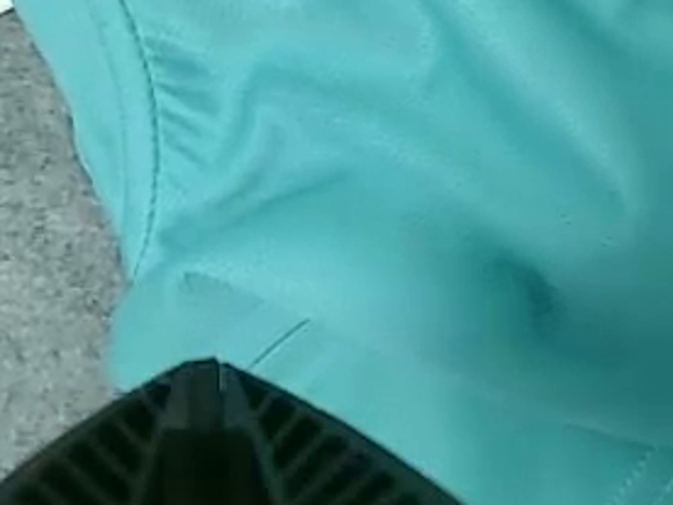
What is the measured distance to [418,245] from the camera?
18.5cm

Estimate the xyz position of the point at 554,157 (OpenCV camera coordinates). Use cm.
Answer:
(3.3, -1.5, 17.0)

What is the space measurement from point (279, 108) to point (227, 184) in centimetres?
2.1

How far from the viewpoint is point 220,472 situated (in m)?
0.120

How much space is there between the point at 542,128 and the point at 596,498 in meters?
0.084

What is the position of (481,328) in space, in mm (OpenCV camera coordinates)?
(24, 12, 184)

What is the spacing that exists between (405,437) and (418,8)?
0.287 feet

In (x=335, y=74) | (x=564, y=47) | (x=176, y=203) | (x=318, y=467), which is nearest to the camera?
(x=318, y=467)

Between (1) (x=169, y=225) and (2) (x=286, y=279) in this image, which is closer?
(2) (x=286, y=279)

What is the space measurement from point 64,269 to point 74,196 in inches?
0.64

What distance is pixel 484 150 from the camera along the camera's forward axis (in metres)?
0.176

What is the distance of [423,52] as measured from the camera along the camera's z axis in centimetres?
17.5

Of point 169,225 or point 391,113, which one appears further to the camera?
point 169,225

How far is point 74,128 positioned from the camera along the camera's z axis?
22.8 centimetres

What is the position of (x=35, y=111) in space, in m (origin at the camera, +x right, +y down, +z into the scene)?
(-0.066, -0.031, 0.239)

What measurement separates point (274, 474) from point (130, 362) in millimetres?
118

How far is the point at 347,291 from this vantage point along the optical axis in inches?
7.39

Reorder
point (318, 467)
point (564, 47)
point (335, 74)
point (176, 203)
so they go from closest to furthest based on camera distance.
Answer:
point (318, 467) < point (564, 47) < point (335, 74) < point (176, 203)

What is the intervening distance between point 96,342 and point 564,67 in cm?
12.2

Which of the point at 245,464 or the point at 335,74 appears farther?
the point at 335,74

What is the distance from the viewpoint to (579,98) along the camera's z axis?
0.548 ft

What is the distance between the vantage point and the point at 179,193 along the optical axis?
217 mm

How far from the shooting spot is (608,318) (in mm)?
181
